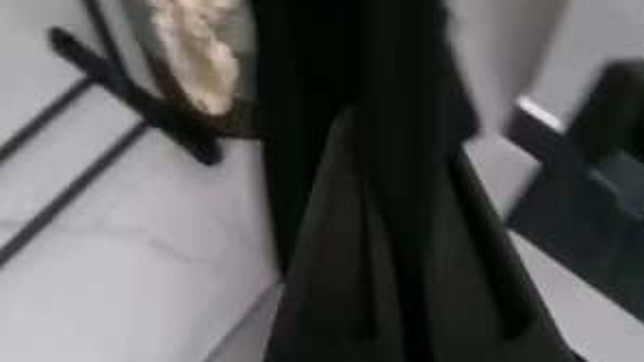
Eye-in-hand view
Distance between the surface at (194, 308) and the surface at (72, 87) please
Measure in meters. 0.47 m
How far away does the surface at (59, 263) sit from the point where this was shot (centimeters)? 107 cm
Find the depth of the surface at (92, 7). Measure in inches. 39 in
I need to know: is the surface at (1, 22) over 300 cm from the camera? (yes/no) no
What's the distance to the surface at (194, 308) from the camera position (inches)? 41 in
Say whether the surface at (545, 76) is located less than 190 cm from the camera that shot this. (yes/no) yes
